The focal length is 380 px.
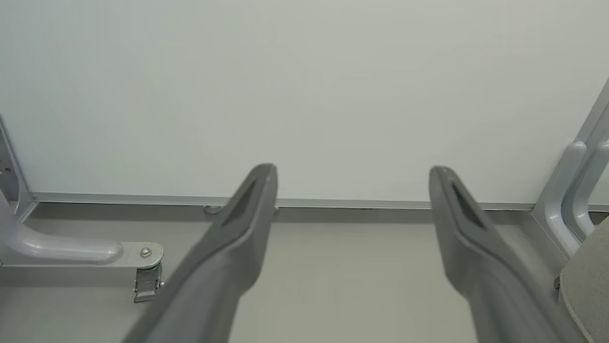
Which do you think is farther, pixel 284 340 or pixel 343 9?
pixel 284 340

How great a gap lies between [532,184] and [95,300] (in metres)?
0.80

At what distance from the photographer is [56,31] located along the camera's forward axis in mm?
499

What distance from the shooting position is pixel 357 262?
697 mm

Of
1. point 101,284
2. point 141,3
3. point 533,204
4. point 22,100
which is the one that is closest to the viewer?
point 141,3

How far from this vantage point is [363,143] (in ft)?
2.08

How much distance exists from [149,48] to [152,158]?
0.599 ft

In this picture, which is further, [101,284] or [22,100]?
[101,284]

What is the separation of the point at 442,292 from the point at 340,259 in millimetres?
187

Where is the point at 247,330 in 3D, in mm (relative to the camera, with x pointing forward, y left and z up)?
(583, 84, -236)

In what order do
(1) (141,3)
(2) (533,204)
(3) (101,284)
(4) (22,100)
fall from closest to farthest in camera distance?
1. (1) (141,3)
2. (4) (22,100)
3. (3) (101,284)
4. (2) (533,204)

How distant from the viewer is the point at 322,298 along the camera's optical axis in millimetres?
634

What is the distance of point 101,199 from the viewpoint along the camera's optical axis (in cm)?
67.4

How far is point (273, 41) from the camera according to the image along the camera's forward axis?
52.3cm

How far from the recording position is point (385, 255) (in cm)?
71.3

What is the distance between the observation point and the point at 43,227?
27.66 inches

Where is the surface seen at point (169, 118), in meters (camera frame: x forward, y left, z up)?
(0.585, 0.200, 0.080)

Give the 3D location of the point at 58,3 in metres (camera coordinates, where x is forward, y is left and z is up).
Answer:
(0.479, 0.301, 0.207)

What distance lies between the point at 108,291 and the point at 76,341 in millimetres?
83

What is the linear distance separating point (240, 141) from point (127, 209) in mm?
299

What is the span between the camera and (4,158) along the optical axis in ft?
1.95

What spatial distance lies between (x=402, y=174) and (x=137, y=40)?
0.47 metres
